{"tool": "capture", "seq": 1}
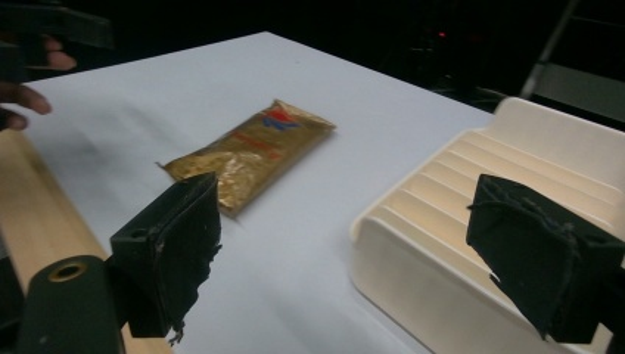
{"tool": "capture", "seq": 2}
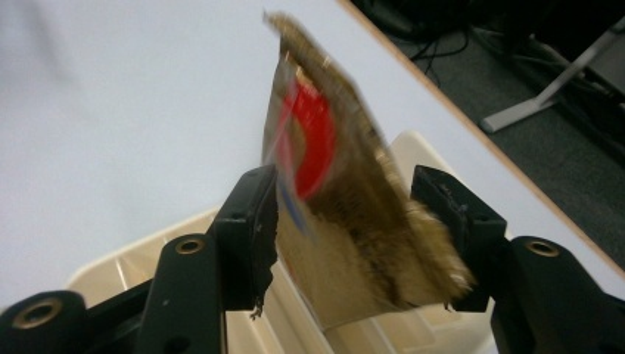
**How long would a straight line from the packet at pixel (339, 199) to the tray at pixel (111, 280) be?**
It's about 6.4 inches.

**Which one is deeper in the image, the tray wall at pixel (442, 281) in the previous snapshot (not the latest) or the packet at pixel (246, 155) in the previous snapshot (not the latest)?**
I think the packet.

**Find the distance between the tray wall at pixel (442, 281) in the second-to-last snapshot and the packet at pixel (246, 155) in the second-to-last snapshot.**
Just about 8.8 inches.

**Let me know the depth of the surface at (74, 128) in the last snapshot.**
Maybe 10.9 inches.

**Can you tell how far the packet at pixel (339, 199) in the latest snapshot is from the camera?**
About 3.9 inches from the camera.

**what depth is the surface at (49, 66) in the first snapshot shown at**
11.3 inches from the camera.

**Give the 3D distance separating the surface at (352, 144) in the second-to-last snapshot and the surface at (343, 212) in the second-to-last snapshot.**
The distance is about 4.8 inches.

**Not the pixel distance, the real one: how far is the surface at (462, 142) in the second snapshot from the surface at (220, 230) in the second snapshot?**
13.4 inches or so.

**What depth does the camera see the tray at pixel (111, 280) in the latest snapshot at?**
7.3 inches from the camera.

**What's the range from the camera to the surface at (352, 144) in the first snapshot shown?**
I'd say 15.6 inches.

